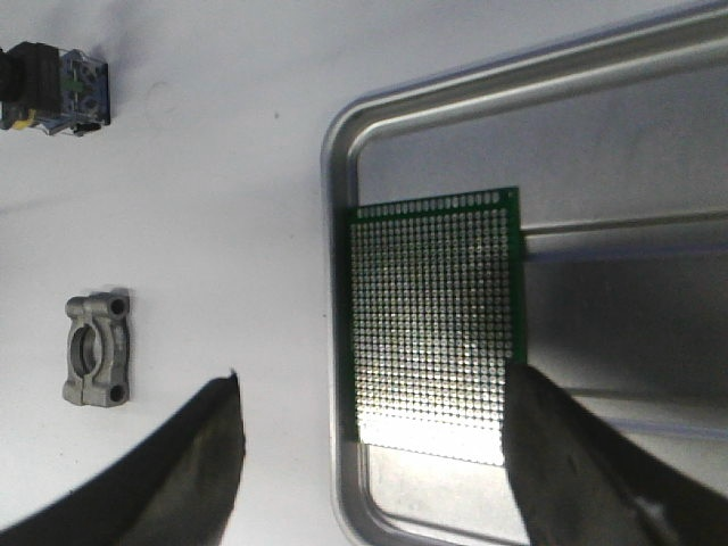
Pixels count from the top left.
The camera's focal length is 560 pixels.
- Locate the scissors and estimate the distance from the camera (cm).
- I can't tell, because I don't see any scissors.
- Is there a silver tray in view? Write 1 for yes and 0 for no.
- 1
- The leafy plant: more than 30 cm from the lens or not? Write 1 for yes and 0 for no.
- I can't find the leafy plant in this picture.
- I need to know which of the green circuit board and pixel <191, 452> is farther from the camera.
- The green circuit board.
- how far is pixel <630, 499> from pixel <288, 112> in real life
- 18.0 cm.
